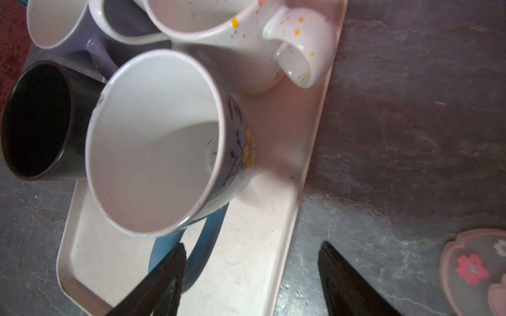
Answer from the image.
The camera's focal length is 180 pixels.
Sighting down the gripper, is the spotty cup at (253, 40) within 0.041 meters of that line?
No
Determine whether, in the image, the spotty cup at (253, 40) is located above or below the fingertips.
Above
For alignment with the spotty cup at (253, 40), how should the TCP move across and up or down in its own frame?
0.004 meters to the right / 0.096 meters up
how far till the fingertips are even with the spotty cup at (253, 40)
About 0.051 meters
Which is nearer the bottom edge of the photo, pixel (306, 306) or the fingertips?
Pixel (306, 306)
